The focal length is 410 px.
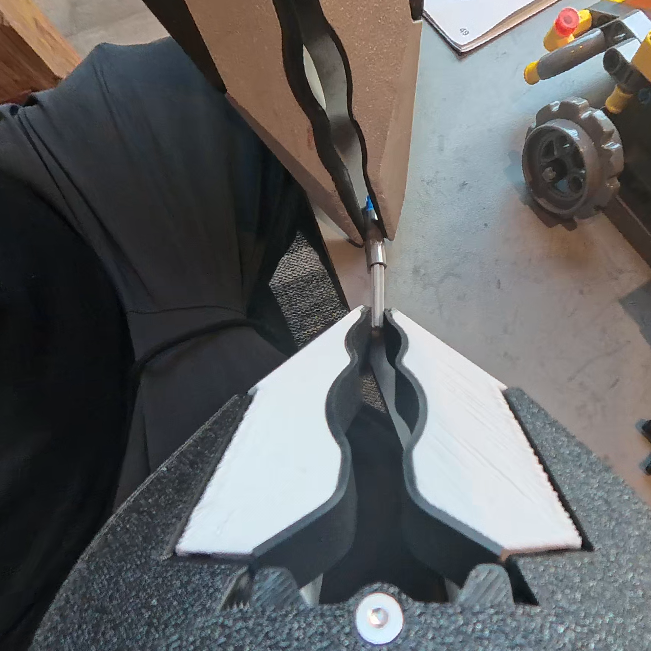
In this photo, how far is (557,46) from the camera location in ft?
0.481

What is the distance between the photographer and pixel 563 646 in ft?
0.140

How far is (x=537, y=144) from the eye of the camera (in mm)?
140

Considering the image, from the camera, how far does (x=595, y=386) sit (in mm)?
132

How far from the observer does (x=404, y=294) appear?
155mm

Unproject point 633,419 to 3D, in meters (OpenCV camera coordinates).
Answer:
(0.108, 0.033, 0.127)

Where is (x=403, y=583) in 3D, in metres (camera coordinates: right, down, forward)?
(0.027, 0.087, 0.131)

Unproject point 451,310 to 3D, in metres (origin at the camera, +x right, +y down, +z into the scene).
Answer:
(0.049, -0.005, 0.150)

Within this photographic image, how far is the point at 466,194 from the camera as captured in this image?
163 millimetres

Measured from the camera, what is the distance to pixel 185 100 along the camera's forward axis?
0.346 m

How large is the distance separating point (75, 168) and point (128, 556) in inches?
12.91

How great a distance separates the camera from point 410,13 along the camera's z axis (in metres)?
0.116

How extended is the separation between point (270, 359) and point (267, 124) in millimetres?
176

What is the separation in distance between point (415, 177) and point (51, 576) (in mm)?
255

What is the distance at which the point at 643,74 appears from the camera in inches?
4.80
